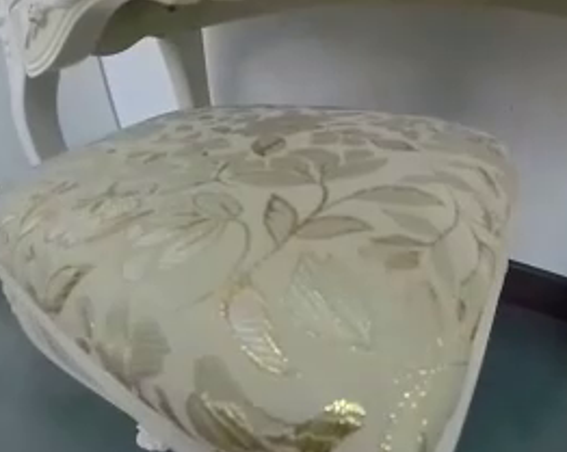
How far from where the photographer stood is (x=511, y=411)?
0.382 metres

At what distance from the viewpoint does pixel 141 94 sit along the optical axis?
0.989m

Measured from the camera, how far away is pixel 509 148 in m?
0.486

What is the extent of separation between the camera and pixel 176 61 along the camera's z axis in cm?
69.7

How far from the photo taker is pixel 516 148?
18.87 inches

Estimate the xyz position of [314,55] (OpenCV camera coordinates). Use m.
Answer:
(0.054, -0.336, 0.627)

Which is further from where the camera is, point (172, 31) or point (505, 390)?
point (172, 31)

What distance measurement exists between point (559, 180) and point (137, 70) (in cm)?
109.0

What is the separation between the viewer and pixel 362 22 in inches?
21.45

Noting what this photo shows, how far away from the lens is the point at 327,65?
624 mm

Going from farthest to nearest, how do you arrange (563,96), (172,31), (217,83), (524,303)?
1. (217,83)
2. (172,31)
3. (524,303)
4. (563,96)

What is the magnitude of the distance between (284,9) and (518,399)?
779mm

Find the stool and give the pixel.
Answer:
[260, 286]

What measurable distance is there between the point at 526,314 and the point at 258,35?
0.797 m

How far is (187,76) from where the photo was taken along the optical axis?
0.717 meters

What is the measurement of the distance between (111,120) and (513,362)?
1.372 meters

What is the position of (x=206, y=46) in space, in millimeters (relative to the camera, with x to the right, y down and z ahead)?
(-183, -425, 755)

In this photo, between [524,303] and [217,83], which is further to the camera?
[217,83]
